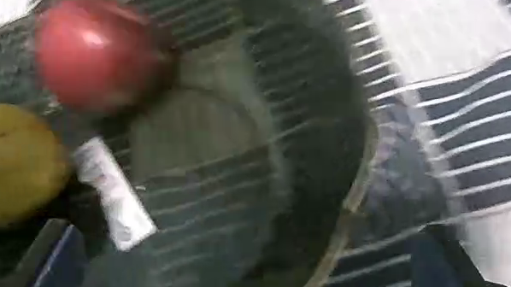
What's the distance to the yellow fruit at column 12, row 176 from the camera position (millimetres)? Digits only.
235
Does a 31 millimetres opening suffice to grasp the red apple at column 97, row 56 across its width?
No
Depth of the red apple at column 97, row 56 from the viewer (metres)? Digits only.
0.259
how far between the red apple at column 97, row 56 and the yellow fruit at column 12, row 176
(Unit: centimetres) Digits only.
7.4
